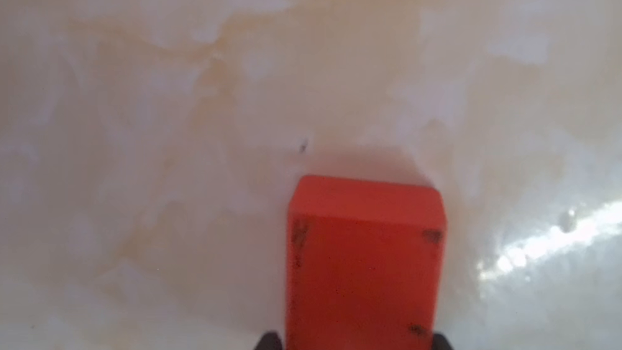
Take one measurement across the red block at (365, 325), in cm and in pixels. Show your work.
Actual size ≈ 2.8 cm
Endpoints: (287, 317), (432, 332)
Apparent size = sqrt((432 - 287)^2 + (332 - 317)^2) = 146 px
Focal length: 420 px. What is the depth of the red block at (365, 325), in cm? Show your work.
Depth = focal length * actual size / apparent size = 420 * 2.8 / 146 = 8.1 cm
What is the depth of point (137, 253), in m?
0.098
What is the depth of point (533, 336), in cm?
9.4
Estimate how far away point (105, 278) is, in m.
0.101
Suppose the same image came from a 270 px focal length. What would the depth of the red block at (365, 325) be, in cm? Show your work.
Depth = focal length * actual size / apparent size = 270 * 2.8 / 146 = 5.2 cm
